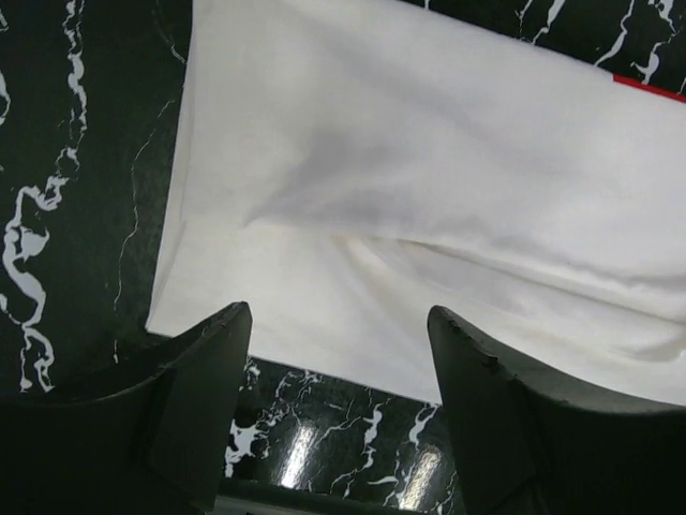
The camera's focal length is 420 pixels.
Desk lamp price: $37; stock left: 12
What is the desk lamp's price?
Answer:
The desk lamp costs $37.
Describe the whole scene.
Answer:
A piece of white fabric with some folds lies on a dark, glossy surface with white marble-like veins. Two dark gripper fingers reach in from the bottom of the view. A thin strip of red shows at the right edge, near the top.
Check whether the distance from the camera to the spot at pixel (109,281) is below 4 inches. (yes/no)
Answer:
No.
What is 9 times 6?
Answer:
It's 54
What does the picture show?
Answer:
It shows a creased white cloth on a dark, white-veined surface, seen from above between two black gripper fingers.
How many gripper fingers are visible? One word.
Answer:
Two
